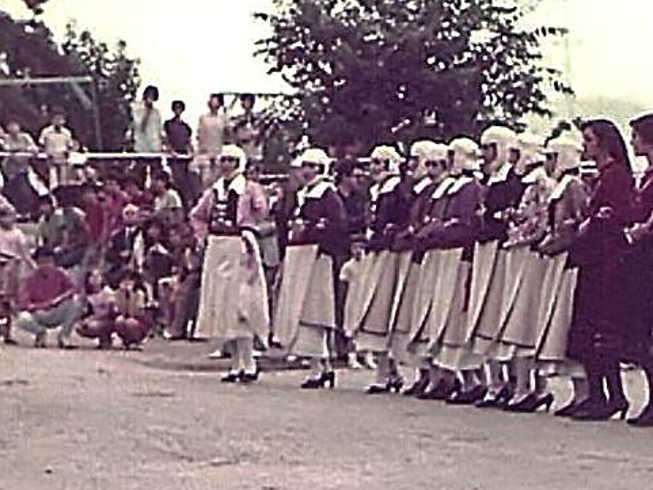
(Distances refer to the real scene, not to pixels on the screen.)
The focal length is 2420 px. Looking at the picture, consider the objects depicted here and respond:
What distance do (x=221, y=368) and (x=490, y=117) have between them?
18.5 feet

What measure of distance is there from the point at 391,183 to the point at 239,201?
1128 mm

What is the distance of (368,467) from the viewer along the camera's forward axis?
10.4 m

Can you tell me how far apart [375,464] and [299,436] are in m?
1.20

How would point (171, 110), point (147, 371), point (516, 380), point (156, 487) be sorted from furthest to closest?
point (171, 110), point (147, 371), point (516, 380), point (156, 487)

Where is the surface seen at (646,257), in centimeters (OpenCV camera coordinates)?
(169, 6, 1270)

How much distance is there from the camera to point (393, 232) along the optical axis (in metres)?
14.6

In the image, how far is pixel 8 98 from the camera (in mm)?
18733

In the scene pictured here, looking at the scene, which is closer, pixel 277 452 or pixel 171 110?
pixel 277 452

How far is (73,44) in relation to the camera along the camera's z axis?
12900 millimetres

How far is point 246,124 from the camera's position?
20246 mm

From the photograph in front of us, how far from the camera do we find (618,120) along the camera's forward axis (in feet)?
43.3

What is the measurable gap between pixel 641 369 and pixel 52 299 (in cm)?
685

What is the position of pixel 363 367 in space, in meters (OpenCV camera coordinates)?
(0.25, 0.85, 16.81)

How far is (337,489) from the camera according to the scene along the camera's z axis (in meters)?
9.70

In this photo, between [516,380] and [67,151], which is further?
[67,151]

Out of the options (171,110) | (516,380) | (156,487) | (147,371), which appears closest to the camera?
(156,487)

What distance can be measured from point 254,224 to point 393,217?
1.11 m

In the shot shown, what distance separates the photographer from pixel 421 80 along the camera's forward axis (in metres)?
22.6

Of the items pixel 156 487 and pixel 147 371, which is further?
pixel 147 371

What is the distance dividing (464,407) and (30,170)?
8138mm

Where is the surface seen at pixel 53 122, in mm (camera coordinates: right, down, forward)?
(-2265, -1018, 20351)

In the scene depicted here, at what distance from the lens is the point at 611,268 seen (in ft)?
42.4
